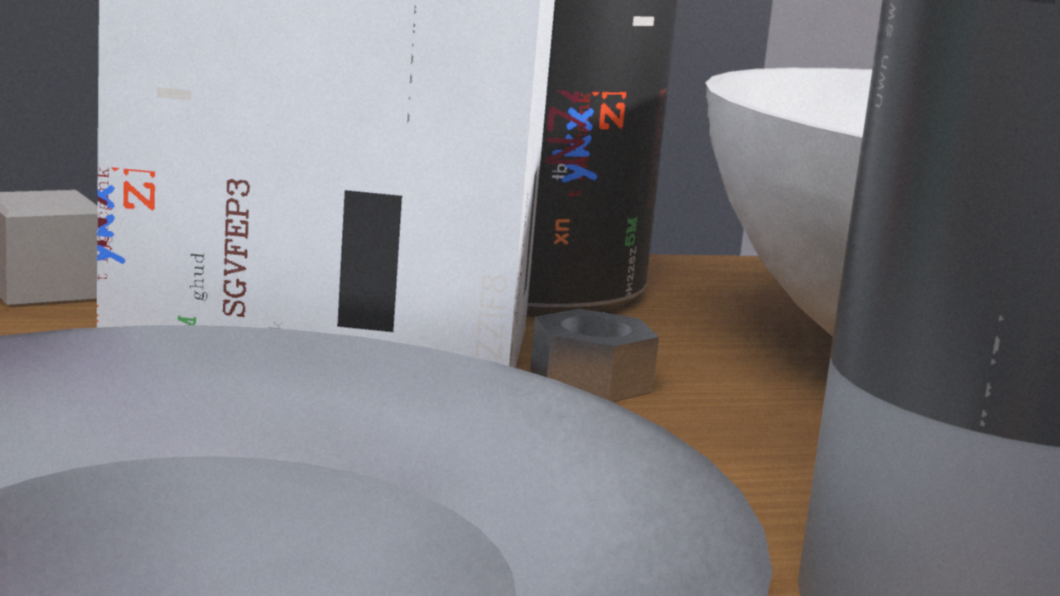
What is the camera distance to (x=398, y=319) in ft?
1.015

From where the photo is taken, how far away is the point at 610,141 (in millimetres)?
377

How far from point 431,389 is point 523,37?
0.241ft

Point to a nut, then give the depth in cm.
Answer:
(595, 358), 32.3 cm

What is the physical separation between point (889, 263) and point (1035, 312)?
0.023 meters

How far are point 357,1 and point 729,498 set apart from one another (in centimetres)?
13.0

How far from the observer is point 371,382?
0.283 meters

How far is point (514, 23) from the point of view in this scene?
0.957 ft

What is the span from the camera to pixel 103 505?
240mm

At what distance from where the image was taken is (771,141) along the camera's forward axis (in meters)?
0.311

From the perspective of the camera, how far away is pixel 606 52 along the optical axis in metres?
0.369

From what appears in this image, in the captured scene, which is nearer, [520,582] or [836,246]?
[520,582]

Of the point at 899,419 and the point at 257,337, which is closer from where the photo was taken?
the point at 899,419

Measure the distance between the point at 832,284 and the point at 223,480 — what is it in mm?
138

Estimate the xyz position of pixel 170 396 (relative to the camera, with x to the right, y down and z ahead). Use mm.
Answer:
(-68, 19, 274)

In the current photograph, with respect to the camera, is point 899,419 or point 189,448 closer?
point 899,419

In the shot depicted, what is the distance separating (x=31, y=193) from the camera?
37.0 cm

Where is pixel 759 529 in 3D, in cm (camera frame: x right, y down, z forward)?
(3.5, 3.5, 21.9)
